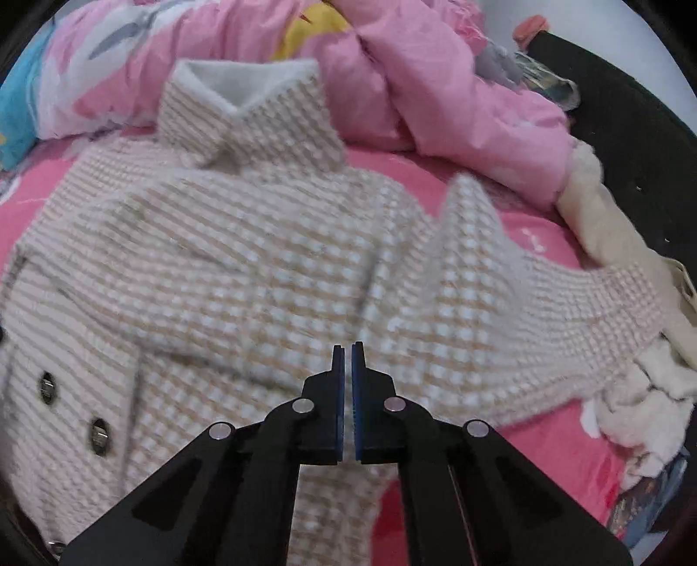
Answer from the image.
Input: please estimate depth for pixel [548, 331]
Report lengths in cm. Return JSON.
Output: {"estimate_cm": 19.7}
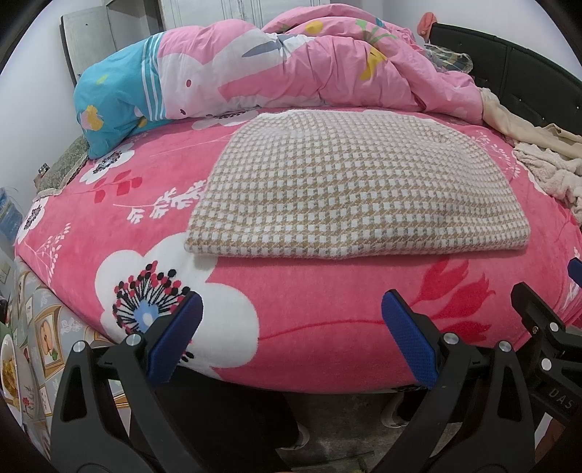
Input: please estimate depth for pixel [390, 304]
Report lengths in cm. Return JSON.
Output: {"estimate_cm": 10.2}
